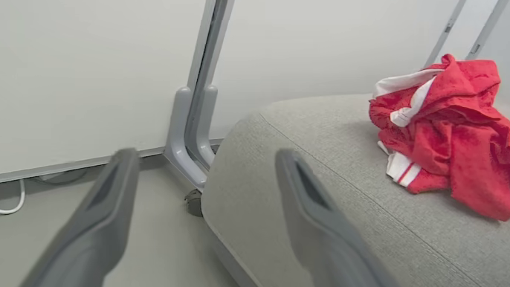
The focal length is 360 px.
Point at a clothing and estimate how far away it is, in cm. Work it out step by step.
Location: (453, 146)
Opposite edges: (422, 69), (478, 213)
Apparent size = √((478 - 422)² + (213 - 69)²) = 155 px
True size ≈ 17.9 cm
Distance from the camera = focal length · true size / apparent size = 360 · 17.9 / 155 = 41.6 cm
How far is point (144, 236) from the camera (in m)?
0.745
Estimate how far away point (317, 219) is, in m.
0.074
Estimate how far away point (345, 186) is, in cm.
45.1
